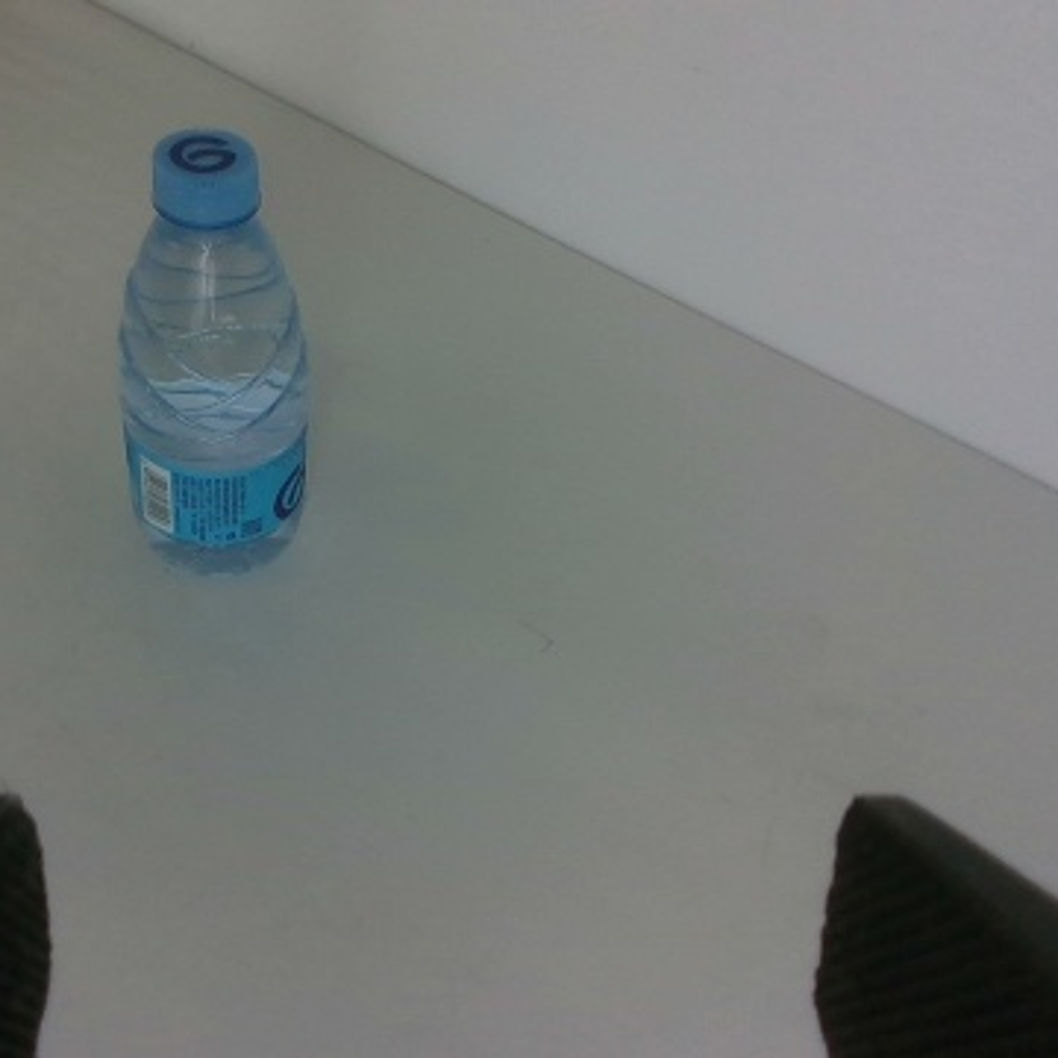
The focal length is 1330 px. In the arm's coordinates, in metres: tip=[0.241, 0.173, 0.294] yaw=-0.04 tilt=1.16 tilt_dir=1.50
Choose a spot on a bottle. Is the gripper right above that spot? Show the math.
Bottle: pixel (213, 348)
Where the gripper would land: below the picture
Offset right in the picture ≈ -0.046 m
Offset up in the picture ≈ 0.276 m
Picture right, in the arm's axes = (cos(yaw), sin(yaw)) = (cos(-0.04), sin(-0.04)) = (0.999, -0.040)
Picture up, in the arm's axes = (-sin(yaw), cos(yaw)) = (0.040, 0.999)
Move = offset right × picture right + offset up × picture up = -0.046 × (0.999, -0.040) + 0.276 × (0.040, 0.999) = (-0.035, 0.278) m
Target = tip + move = (0.241, 0.173) + (-0.035, 0.278) = (0.206, 0.451) m
Distance to move = √((-0.035)² + 0.278²) = 0.280 m
Lined up (within 0.02 m)? 0.280 ≥ 0.02, so no
